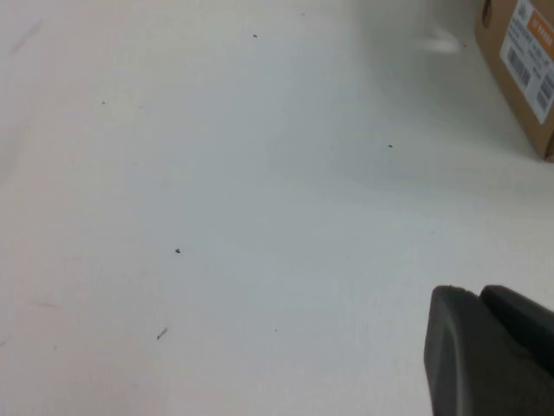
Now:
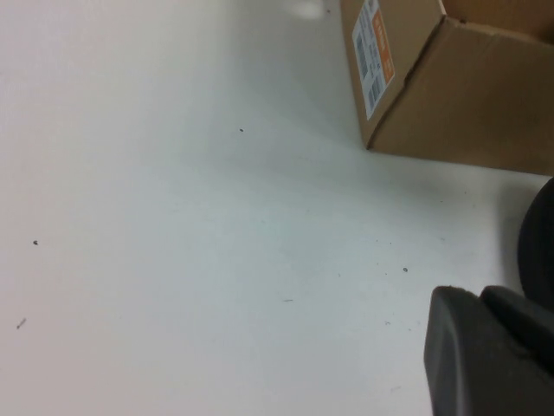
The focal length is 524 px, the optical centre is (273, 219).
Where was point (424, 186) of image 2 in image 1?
out of view
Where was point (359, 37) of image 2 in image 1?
[511, 51]
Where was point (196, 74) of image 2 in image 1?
[335, 100]
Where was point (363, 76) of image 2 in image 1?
[524, 85]
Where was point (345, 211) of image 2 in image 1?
[535, 219]
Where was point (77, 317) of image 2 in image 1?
[227, 327]
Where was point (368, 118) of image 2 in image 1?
[541, 122]
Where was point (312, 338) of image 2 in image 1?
hidden
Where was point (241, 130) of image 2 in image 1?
[390, 146]
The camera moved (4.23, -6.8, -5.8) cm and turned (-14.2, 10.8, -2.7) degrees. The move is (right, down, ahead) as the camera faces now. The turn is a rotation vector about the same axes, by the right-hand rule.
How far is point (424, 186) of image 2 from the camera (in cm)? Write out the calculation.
Same point in image 1: out of view, so can't triangulate
Depth by eye ≈ 41.8 cm
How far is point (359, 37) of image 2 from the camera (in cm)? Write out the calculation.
Same point in image 1: (511, 51)
Lens distortion: small
Corrected for the turn = (511, 51) rotated by (14.2, -10.8, 2.7) degrees = (430, -80)
Shift in y = -80 - 37 = -117 px
Pixels from centre = -80 - 219 = -299 px
Depth = (focal length · move down - pixels from centre · move ahead) / shift = (524 · (-6.8) - (-299) · (-5.8)) / (-117) = (-3563.2 - 1734.2) / (-117) = -5297.4 / (-117) = 45.3 cm
